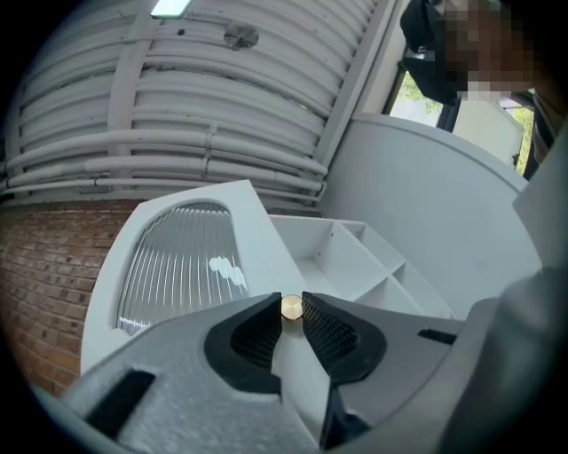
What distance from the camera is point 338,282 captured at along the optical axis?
555 millimetres

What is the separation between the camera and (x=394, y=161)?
0.797m

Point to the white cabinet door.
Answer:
(177, 266)

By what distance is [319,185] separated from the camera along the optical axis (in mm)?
1209

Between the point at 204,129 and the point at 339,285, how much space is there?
4.671 feet

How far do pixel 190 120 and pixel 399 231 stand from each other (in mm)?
1787

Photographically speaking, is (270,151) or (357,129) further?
(357,129)

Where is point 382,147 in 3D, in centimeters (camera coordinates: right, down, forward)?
(76.9, -64.3, 85.7)

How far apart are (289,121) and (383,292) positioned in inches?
57.21

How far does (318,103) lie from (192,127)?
1168mm

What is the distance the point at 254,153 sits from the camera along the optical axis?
0.804m

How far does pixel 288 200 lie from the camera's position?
55.66 inches

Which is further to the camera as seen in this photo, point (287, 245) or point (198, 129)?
point (198, 129)

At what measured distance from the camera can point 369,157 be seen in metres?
0.966

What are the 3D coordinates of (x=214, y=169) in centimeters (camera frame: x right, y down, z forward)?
(-46.5, -36.4, 75.3)

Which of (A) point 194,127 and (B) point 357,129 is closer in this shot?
(A) point 194,127

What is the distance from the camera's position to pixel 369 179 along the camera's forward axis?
38.84 inches

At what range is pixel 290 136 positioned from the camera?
1.172m
